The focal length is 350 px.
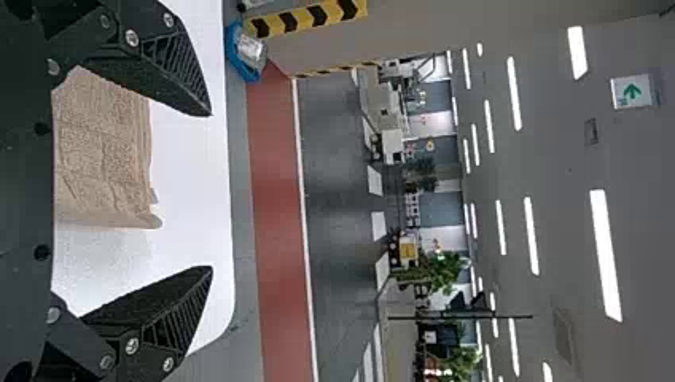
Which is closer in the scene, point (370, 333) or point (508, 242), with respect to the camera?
point (370, 333)

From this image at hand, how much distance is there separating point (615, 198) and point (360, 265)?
10.350 feet

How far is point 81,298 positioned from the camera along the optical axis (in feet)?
0.722

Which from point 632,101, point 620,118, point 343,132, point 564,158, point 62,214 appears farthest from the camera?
point 343,132

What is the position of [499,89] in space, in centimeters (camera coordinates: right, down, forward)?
(318.0, -202.7, 699.5)

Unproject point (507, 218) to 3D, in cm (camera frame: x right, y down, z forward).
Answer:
(347.2, 62.1, 727.8)

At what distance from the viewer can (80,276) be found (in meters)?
0.221

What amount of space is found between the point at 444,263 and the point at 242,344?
7461 mm

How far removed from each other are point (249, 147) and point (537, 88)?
14.374ft

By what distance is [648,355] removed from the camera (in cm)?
282.7

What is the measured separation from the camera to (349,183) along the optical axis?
4.929m

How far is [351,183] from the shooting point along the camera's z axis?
500.8 centimetres

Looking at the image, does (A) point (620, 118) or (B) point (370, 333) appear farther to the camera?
(B) point (370, 333)

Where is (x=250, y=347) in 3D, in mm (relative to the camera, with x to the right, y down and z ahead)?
(-515, 887, 1926)

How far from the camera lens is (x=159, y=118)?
0.305m

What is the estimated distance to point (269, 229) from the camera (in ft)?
7.658

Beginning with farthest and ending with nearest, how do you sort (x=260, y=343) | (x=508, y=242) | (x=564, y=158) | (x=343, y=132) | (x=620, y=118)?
(x=508, y=242) > (x=343, y=132) > (x=564, y=158) > (x=620, y=118) > (x=260, y=343)

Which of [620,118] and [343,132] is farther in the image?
[343,132]

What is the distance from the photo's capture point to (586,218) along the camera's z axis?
367.8cm

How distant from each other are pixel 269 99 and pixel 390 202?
7657 mm

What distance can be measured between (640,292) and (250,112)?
340.8cm

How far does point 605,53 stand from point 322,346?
11.875 ft

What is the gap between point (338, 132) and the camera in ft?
15.092
